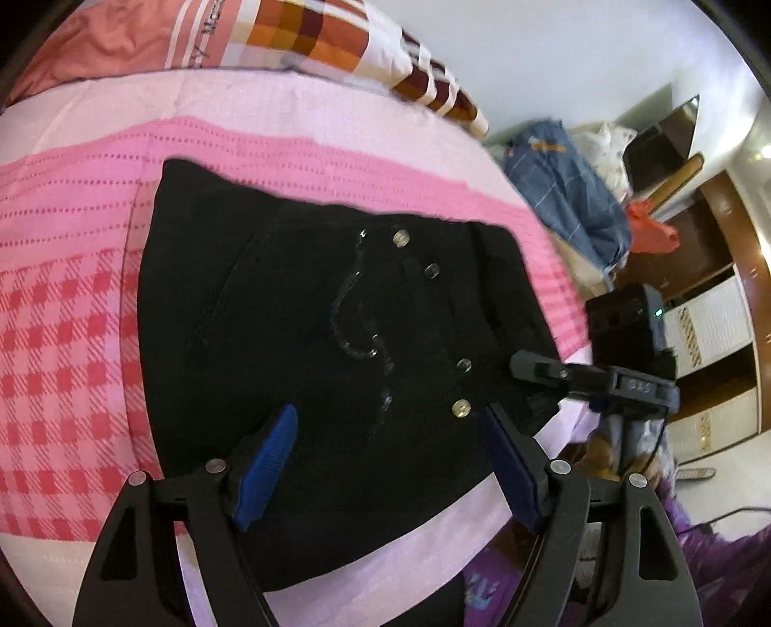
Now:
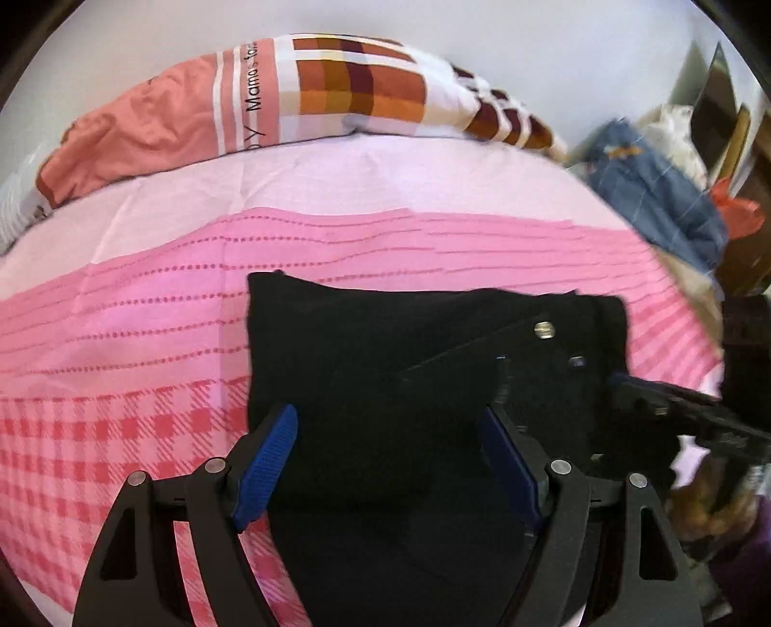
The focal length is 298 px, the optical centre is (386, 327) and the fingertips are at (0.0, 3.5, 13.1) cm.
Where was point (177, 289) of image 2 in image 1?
[103, 174]
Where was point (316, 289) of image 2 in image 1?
[219, 179]
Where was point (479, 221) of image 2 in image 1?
[375, 162]
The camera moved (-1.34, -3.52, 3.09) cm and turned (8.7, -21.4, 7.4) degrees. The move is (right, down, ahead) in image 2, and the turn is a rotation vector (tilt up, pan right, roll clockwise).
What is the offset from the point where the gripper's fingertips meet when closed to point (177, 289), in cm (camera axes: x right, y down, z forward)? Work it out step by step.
In image 1: (103, 174)
Lens distortion: too large to triangulate
Depth by eye ≈ 15.7 cm
Right of the camera ≈ -13.5 cm
Down from the camera ≈ -2.4 cm
From the fingertips = (right, down, depth) - fingertips = (-13.5, -2.4, 15.7) - (0.0, 3.5, 13.1) = (-13.5, -5.9, 2.6) cm
Is that point where the fingertips would close? no
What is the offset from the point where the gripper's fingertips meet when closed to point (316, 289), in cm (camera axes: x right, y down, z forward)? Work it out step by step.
In image 1: (219, 179)
Lens distortion: too large to triangulate
Depth by eye ≈ 14.6 cm
Right of the camera = (x - centre x) · depth / focal length = (316 - 386) · 14.6 / 298 = -3.4 cm
Down from the camera = (y - centre y) · depth / focal length = (289 - 327) · 14.6 / 298 = -1.9 cm
From the fingertips = (right, down, depth) - fingertips = (-3.4, -1.9, 14.6) - (0.0, 3.5, 13.1) = (-3.4, -5.4, 1.5) cm
Is that point where the fingertips would close? no
